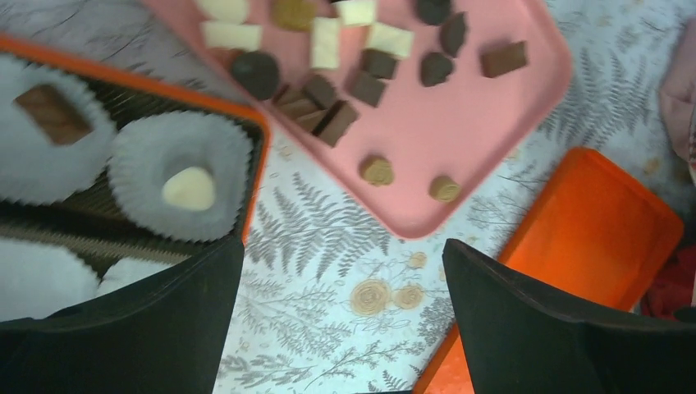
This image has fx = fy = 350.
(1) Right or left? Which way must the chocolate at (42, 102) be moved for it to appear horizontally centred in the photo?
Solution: right
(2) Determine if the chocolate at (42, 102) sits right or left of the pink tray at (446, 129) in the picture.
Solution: left
